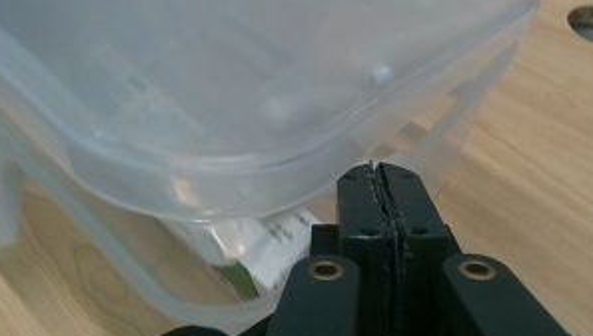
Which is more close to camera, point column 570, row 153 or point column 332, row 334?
point column 332, row 334
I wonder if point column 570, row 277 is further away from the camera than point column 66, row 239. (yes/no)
no
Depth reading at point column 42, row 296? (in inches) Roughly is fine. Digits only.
9
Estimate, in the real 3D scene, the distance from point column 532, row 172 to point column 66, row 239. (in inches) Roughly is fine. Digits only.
11
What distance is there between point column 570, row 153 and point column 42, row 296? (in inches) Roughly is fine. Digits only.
12
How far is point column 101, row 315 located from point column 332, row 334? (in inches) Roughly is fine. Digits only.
8
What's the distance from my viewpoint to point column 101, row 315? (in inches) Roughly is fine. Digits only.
9
